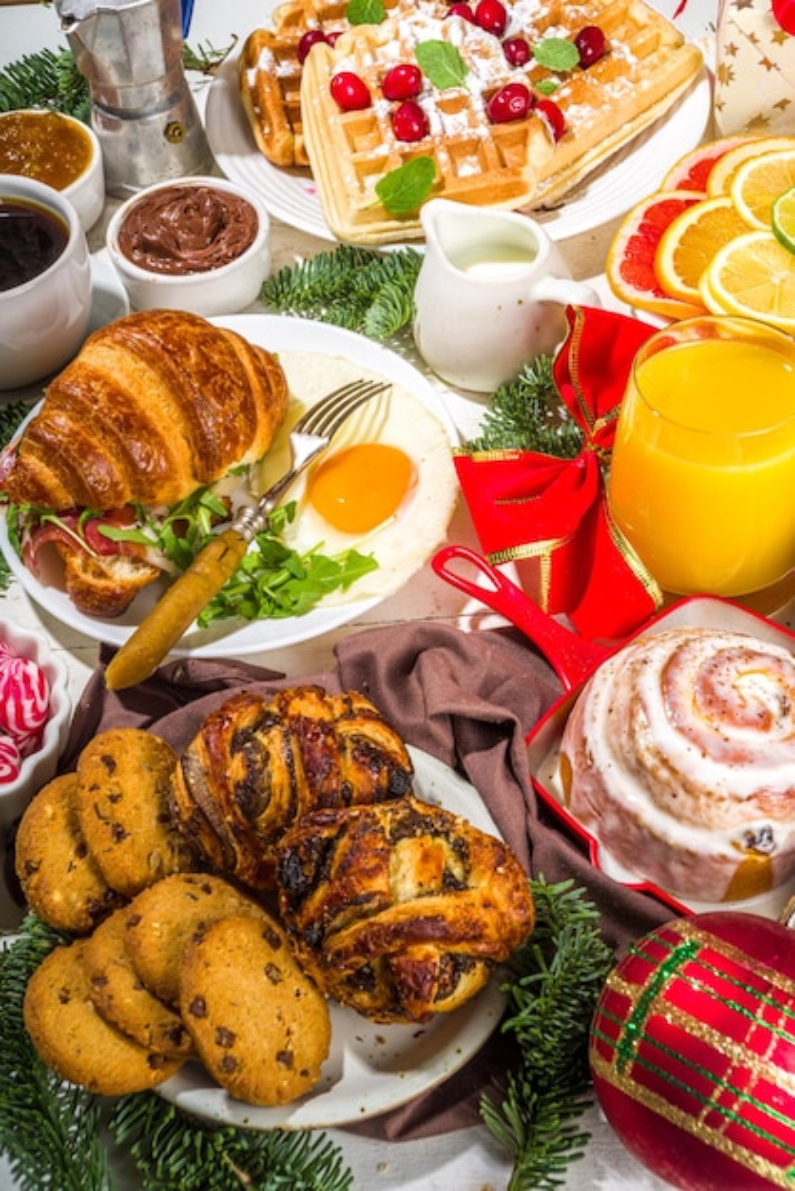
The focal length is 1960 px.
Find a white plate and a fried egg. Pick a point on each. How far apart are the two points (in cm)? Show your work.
White plate: at (560, 221), depth ≈ 116.1 cm
Fried egg: at (368, 478), depth ≈ 105.2 cm
Offset across the image ≈ 19.4 cm
Depth offset = 116.1 - 105.2 = 10.9 cm
Distance = sqrt(offset across the image^2 + depth offset^2) = sqrt(19.4^2 + 10.9^2) = 22.3 cm
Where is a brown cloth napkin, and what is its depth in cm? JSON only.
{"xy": [438, 720], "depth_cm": 93.0}
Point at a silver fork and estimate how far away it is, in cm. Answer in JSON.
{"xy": [231, 545], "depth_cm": 98.1}
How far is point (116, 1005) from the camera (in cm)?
79.4
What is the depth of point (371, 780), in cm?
83.4
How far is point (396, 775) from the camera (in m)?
0.84
